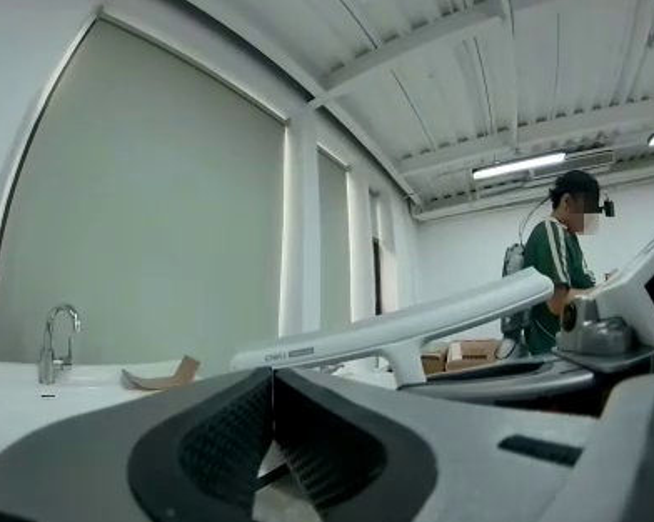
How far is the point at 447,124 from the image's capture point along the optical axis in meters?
2.44

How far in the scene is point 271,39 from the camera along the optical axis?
1427 millimetres

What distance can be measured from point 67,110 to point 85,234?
603 millimetres

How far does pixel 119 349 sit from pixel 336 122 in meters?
2.58

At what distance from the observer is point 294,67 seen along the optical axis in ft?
5.14

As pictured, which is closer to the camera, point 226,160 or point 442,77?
point 226,160

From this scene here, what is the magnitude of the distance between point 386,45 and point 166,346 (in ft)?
8.03

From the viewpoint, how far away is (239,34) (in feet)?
4.06

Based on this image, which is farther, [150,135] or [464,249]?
[464,249]

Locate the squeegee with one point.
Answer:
(442,317)

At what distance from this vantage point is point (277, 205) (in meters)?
1.79

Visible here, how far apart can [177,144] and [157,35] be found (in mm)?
718

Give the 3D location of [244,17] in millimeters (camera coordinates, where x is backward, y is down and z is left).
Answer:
(-1199, -1632, 467)

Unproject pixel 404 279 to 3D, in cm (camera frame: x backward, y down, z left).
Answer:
(-324.3, 23.5, -99.4)

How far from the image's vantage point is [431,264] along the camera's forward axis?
3685 millimetres

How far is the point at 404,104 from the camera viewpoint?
220.4cm

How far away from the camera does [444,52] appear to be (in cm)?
165.0

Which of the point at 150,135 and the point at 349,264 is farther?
the point at 349,264
